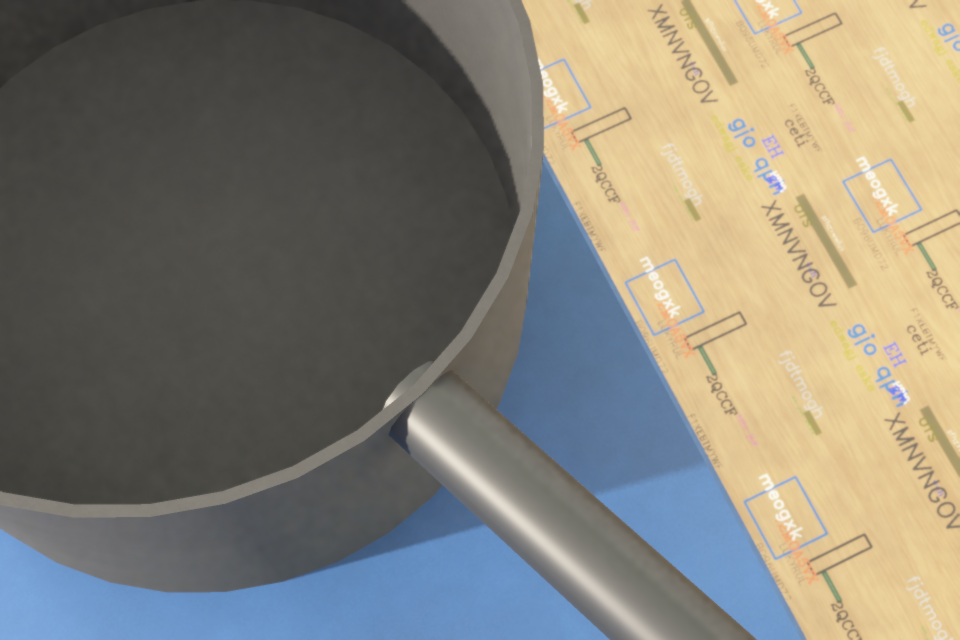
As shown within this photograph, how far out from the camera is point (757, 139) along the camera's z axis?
1252mm

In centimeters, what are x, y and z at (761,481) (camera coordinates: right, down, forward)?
(18.6, 10.7, 117.3)

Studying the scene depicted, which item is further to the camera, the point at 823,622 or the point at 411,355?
the point at 823,622

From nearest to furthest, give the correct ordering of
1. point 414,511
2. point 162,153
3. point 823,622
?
point 414,511, point 162,153, point 823,622

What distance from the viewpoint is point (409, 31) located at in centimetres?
54.3

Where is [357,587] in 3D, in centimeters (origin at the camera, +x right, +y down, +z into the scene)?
(-3.5, 7.7, 51.2)

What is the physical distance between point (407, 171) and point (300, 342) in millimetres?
64

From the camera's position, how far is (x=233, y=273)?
54.0cm

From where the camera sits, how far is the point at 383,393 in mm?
527

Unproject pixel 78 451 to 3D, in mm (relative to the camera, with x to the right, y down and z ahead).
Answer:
(-118, 39, 522)

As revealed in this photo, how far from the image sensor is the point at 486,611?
1.672 feet

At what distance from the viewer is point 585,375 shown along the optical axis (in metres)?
0.532

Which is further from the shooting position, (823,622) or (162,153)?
(823,622)

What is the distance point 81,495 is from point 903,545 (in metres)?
0.757

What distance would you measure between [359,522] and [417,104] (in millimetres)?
144

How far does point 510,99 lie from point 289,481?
13.7 cm

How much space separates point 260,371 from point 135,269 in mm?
51

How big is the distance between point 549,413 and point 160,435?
115mm

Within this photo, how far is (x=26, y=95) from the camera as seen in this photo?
0.560 m

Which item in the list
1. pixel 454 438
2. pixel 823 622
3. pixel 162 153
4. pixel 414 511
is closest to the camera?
pixel 454 438

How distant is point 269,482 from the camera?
1.328 feet

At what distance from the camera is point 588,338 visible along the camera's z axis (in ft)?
1.757

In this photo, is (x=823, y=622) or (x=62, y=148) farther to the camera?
(x=823, y=622)
